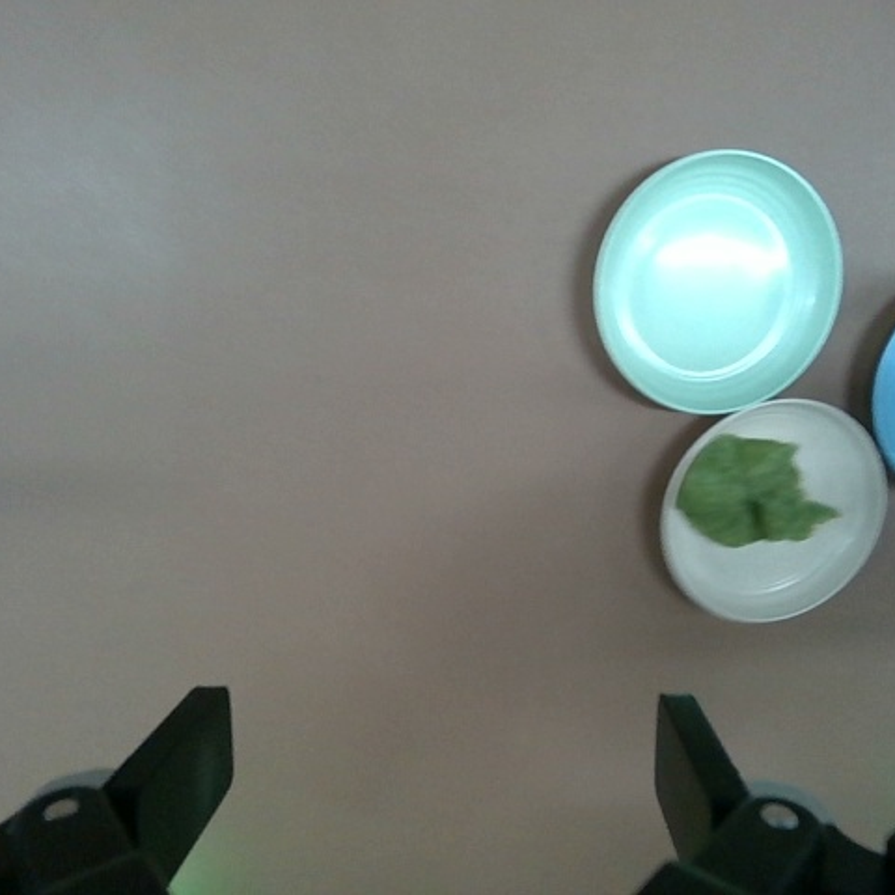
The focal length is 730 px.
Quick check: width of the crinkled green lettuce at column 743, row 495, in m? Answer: 0.095
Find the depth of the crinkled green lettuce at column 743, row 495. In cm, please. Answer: 59.7
